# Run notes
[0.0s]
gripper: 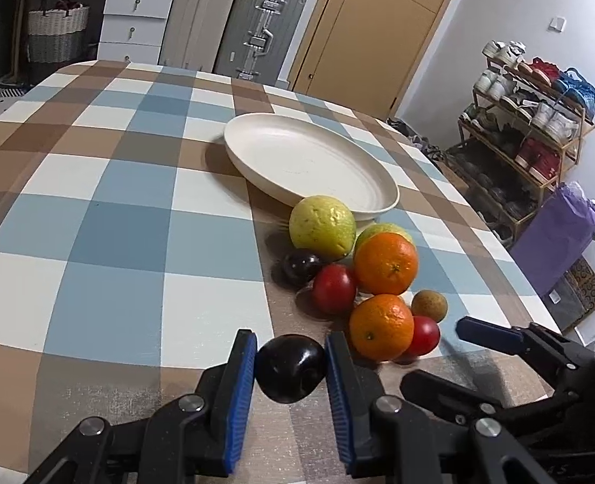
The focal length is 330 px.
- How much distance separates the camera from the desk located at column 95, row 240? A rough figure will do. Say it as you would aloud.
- Nineteen centimetres.
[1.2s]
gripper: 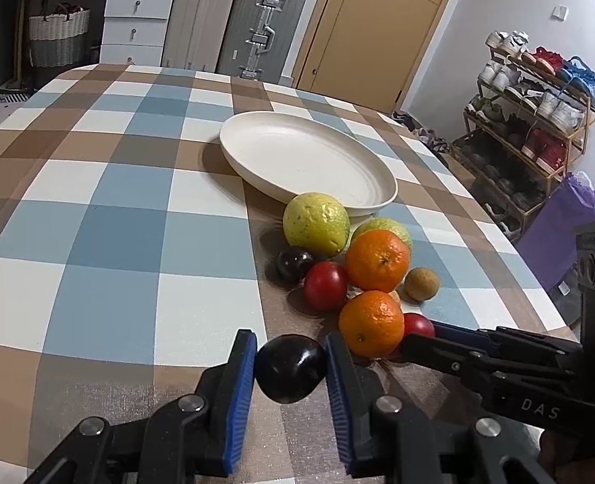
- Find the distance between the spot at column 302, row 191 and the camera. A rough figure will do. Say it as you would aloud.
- Thirty-two centimetres.
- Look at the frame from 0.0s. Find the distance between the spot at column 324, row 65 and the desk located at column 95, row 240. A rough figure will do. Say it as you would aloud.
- Two hundred forty-one centimetres.
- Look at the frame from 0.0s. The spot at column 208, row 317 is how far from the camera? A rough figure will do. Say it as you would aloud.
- Nineteen centimetres.
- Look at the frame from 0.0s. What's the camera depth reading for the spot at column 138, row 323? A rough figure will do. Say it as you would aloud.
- Sixteen centimetres.
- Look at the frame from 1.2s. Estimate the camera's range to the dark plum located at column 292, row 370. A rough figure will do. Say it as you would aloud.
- Eleven centimetres.
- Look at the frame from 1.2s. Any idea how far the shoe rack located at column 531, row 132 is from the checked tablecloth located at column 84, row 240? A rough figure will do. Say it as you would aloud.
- One hundred seventy-four centimetres.
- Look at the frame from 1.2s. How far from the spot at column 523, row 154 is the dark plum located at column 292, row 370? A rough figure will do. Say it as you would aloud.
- One hundred sixty-nine centimetres.
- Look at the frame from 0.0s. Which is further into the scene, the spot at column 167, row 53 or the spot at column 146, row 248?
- The spot at column 167, row 53.
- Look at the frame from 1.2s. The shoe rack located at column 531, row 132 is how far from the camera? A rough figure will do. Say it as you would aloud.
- One hundred twenty-five centimetres.
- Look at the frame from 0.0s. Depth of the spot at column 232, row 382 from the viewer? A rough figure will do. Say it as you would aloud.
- Nine centimetres.
